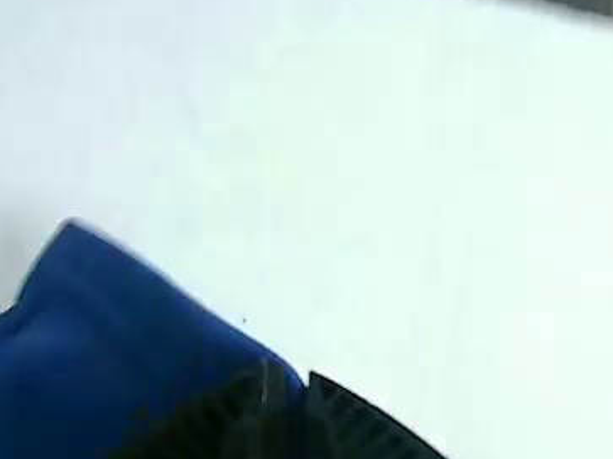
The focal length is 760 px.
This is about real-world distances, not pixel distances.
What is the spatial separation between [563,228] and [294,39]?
120 millimetres

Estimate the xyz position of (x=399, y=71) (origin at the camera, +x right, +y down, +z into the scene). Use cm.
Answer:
(3.5, -5.9, 29.0)

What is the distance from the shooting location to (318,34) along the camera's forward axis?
0.957 feet

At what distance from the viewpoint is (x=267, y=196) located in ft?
0.850

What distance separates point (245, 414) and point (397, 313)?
5.26 inches

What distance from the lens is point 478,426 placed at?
237mm

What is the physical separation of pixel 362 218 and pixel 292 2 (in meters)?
0.092

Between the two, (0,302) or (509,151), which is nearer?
(0,302)

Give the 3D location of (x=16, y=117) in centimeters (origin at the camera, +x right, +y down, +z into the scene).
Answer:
(-9.5, -3.7, 25.7)

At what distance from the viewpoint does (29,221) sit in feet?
0.797

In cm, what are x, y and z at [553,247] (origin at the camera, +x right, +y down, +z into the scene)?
(8.7, 0.6, 26.8)

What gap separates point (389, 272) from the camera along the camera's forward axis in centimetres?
25.4

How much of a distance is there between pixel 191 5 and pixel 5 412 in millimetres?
162

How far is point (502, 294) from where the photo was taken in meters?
0.257

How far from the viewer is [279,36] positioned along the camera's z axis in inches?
11.36

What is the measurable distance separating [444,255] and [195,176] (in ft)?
0.292

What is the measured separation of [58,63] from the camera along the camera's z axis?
10.57 inches

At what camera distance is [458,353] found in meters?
0.246
